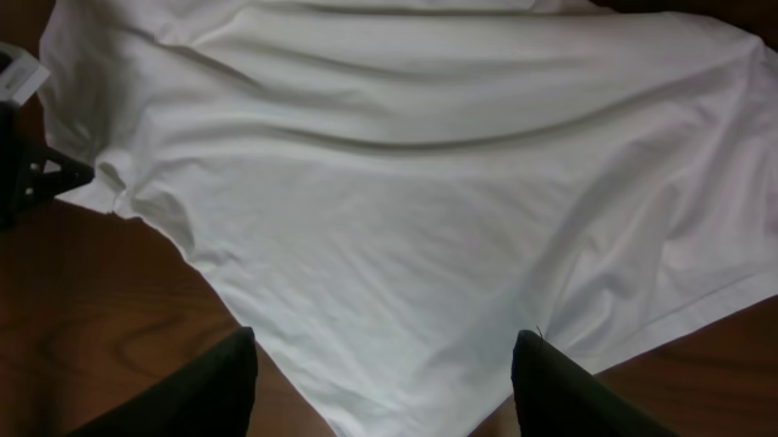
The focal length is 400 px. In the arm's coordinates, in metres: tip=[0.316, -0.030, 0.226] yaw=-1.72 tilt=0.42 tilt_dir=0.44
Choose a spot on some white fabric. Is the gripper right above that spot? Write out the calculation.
White fabric: pixel (441, 174)
Where the gripper would land: (455, 235)
Gap right in the picture ≈ -0.013 m
Gap up in the picture ≈ 0.050 m
Picture right, in the arm's axes = (cos(yaw), sin(yaw)) = (cos(-1.72), sin(-1.72)) = (-0.149, -0.989)
Picture up, in the arm's axes = (-sin(yaw), cos(yaw)) = (0.989, -0.149)
Move = gap right · picture right + gap up · picture up = -0.013 · (-0.149, -0.989) + 0.050 · (0.989, -0.149) = (0.051, 0.005) m
Goal = tip + move = (0.316, -0.030) + (0.051, 0.005) = (0.367, -0.025) m
Length of the move = √(0.051² + 0.005²) = 0.051 m
Lined up (within 0.02 m)? 0.051 ≥ 0.02, so no
